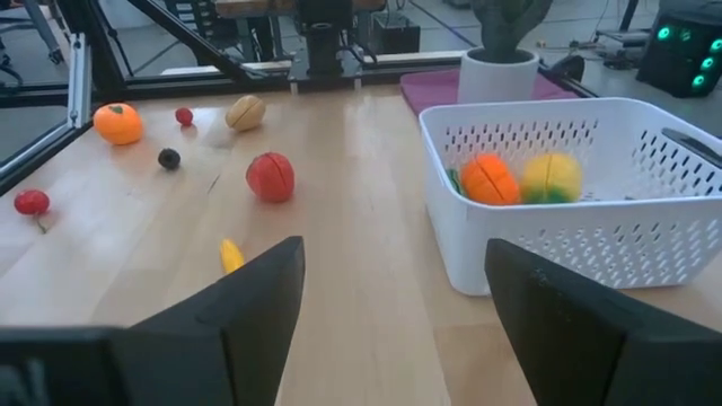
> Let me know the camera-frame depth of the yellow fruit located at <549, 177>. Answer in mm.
299mm
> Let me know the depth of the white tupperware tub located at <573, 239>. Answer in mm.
210mm
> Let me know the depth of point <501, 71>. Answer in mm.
459mm
